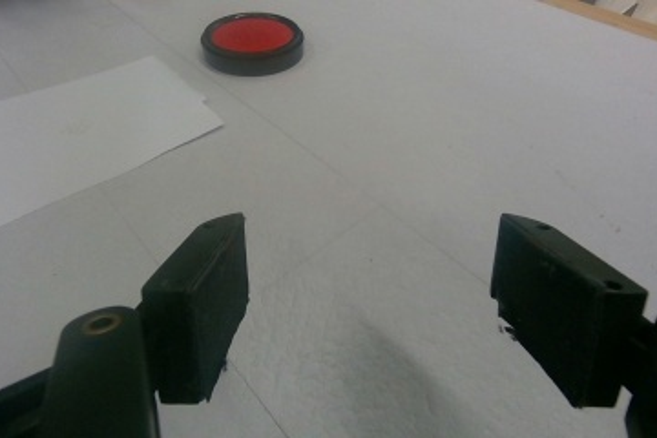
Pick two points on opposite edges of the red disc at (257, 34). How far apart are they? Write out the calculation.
Actual size ~ 5.4 cm
Edges: (212, 34), (292, 34)
Size in pixels = 292 - 212 = 80 px
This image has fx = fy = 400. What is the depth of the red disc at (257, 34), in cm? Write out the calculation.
Depth = focal length * actual size / size in pixels = 400 * 5.4 / 80 = 27.0 cm
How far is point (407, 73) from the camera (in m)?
0.264
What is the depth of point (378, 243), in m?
0.169
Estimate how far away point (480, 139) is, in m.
0.219
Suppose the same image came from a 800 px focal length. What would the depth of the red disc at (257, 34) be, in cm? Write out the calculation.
Depth = focal length * actual size / size in pixels = 800 * 5.4 / 80 = 54.0 cm
